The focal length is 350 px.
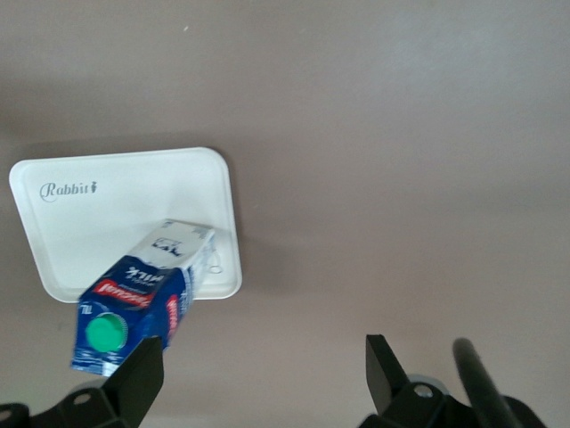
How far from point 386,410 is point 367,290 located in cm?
41.4

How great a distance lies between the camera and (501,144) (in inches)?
16.56

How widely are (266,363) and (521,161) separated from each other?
0.461m

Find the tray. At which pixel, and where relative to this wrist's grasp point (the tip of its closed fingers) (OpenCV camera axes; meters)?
(108, 205), offset (-0.239, -0.074, 0.315)

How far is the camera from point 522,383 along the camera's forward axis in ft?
1.730

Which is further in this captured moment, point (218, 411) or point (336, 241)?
point (218, 411)

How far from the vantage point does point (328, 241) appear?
0.476 metres

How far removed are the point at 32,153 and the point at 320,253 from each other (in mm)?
418

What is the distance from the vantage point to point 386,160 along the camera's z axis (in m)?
0.437

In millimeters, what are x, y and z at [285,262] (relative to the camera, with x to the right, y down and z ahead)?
(-3, 67, 491)

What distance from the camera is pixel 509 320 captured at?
49.4 cm

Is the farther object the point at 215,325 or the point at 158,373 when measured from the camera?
the point at 215,325

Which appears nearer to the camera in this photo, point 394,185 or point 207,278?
point 394,185

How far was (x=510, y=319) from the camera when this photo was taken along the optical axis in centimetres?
49.4

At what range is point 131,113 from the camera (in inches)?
17.35

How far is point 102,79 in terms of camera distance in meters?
0.430

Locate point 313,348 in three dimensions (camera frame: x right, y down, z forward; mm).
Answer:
(41, 205, 533)

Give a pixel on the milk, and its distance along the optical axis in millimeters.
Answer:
(142,284), 342 millimeters

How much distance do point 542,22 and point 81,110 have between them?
0.558 meters
